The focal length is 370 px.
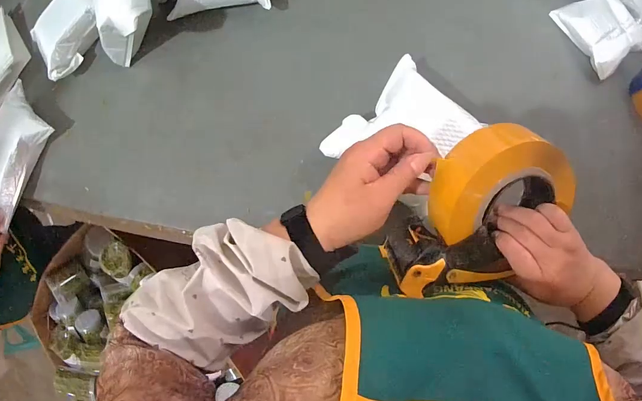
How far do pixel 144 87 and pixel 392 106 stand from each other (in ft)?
1.541

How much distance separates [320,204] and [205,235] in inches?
4.34

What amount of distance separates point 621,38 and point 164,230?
0.969 metres

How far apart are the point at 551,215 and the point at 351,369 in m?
0.228

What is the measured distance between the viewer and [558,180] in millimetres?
290

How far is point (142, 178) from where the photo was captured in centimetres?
61.1

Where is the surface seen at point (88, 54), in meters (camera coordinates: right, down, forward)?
(-0.510, -0.296, 0.626)

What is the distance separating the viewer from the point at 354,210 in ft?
0.977

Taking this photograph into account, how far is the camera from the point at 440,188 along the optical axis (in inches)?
12.11

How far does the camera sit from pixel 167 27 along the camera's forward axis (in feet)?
2.042

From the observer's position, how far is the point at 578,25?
55.1cm

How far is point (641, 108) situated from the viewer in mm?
552

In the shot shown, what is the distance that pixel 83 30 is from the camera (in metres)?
0.571

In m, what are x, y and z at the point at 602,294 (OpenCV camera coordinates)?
(0.281, 0.101, 0.284)

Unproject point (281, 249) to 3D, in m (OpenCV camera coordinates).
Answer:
(-0.032, 0.039, 0.290)

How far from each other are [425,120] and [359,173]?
0.267 m

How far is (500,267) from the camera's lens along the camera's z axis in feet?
1.042
